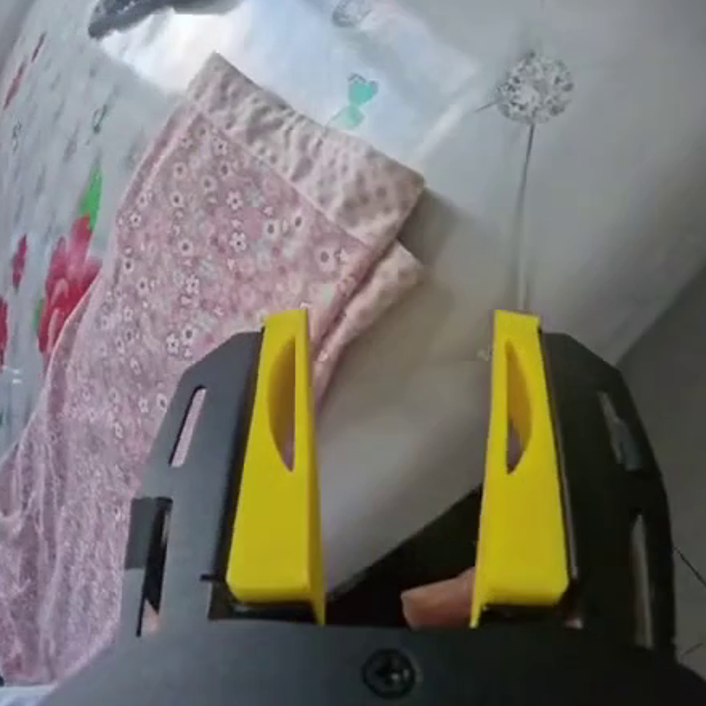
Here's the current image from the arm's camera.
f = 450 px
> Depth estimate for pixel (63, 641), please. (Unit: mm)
461
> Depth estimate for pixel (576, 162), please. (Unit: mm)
160
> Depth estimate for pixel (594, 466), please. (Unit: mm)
72
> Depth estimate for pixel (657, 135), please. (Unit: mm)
142
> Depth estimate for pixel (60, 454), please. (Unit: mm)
418
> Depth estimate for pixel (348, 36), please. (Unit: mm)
230
